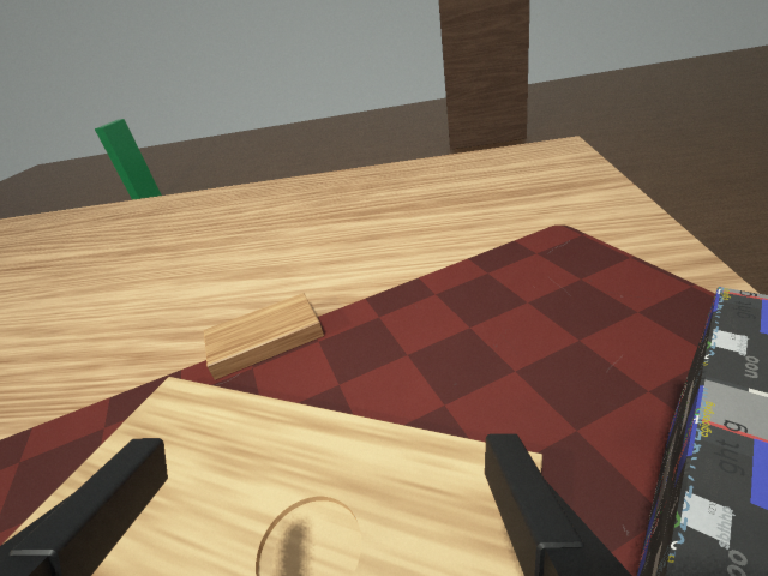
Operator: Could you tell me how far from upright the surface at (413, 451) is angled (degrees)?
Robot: 90°
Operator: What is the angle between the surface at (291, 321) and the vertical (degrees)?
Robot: 90°
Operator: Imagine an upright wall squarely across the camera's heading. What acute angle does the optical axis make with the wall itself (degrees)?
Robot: 56°
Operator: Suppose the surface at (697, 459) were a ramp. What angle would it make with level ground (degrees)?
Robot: 2°
